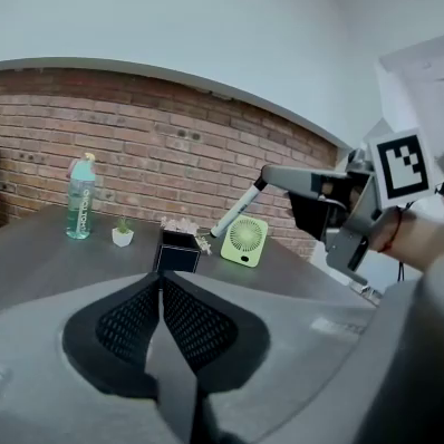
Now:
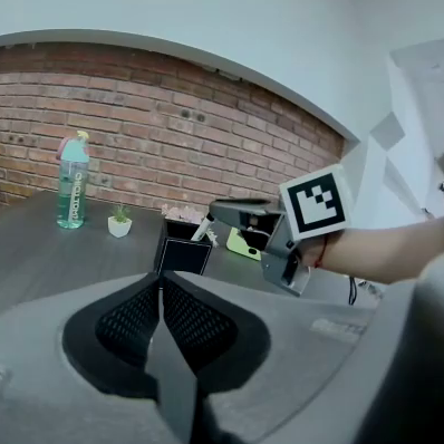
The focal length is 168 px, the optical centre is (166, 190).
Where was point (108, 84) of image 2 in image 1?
[111, 107]
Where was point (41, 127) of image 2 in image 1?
[50, 146]
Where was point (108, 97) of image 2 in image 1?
[111, 119]
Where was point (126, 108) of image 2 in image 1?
[127, 129]
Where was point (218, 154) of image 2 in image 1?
[213, 169]
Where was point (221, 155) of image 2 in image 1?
[216, 170]
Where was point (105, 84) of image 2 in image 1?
[108, 107]
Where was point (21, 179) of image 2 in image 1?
[31, 193]
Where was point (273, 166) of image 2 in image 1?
hidden
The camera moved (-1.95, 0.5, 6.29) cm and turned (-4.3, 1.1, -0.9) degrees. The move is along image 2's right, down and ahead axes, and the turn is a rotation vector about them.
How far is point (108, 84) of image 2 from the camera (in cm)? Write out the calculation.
In image 1: (111, 107)
Lens distortion: too large to triangulate
Depth by eye ~ 64.6 cm
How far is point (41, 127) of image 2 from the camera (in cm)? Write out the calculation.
In image 1: (50, 146)
Lens distortion: too large to triangulate
Depth by eye ~ 65.1 cm
